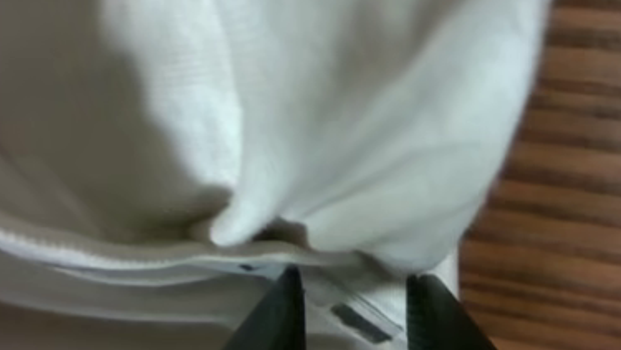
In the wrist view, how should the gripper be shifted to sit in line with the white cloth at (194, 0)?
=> 2.6 cm left; 5.1 cm up
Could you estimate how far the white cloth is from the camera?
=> 8.3 cm
